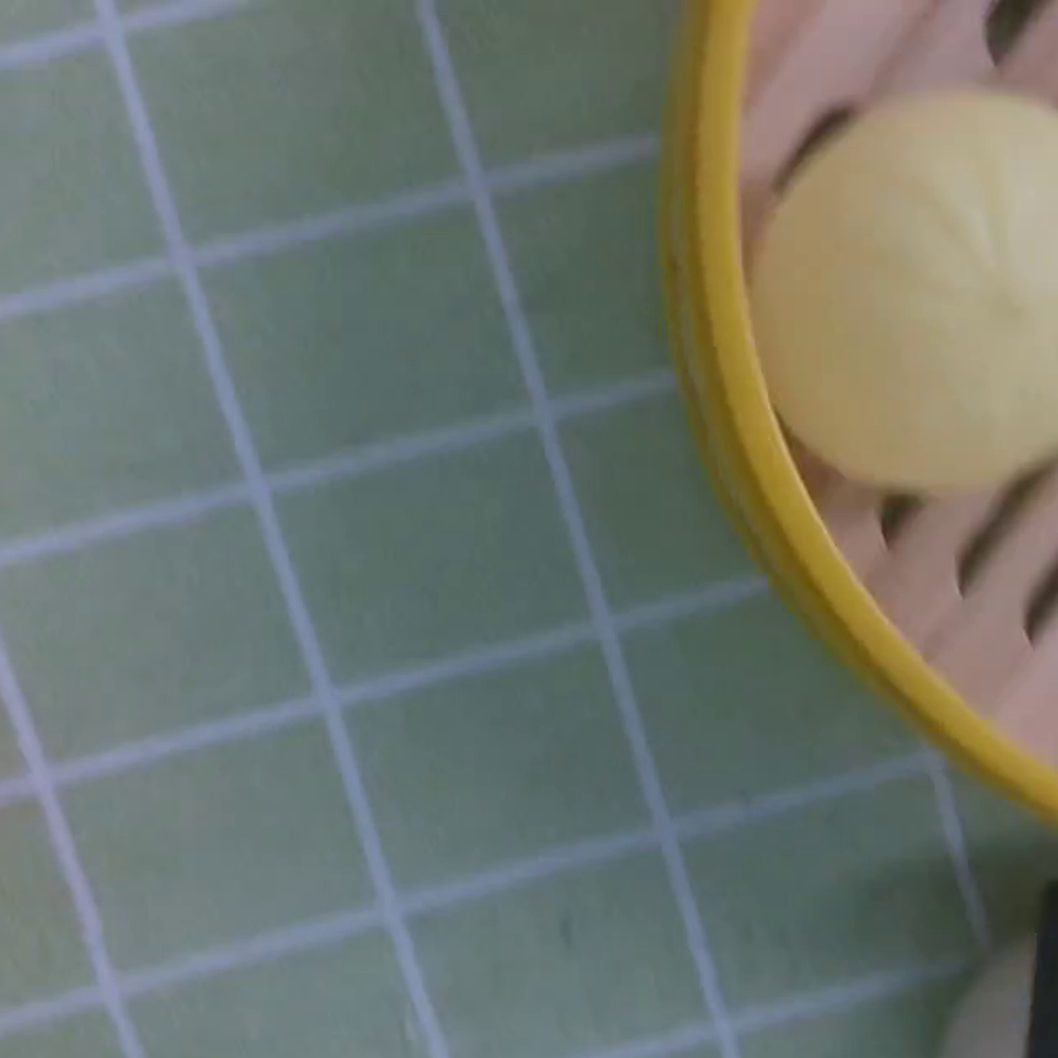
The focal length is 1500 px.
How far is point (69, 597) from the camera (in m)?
0.245
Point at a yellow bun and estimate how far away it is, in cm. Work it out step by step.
Position in the image: (950, 255)
Endpoints: (926, 97), (975, 485)
Apparent size = √((975 − 926)² + (485 − 97)²) = 391 px
Real size ≈ 5.0 cm
Depth = focal length × real size ÷ apparent size = 1500 × 5.0 ÷ 391 = 19.2 cm
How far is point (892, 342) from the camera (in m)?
0.192
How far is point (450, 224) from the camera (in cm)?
24.2
